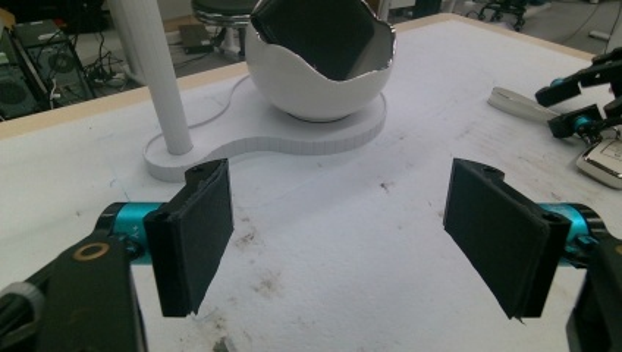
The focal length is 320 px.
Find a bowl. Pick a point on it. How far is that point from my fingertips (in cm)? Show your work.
Where the fingertips would meet: pixel (339, 181), depth ≈ 11.2 cm
Bowl: pixel (316, 81), depth ≈ 24.7 cm
Forward = object depth − fingertip depth = 24.7 − 11.2 = 13.5 cm
Right of the fingertips ≈ -0.6 cm
Down from the fingertips ≈ -7.6 cm
Straight-line distance = √(forward² + right² + down²) = √(13.5² + (-0.6)² + (-7.6)²) = 15.5 cm
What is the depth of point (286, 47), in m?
0.249
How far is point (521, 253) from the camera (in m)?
0.074
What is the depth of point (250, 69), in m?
0.281
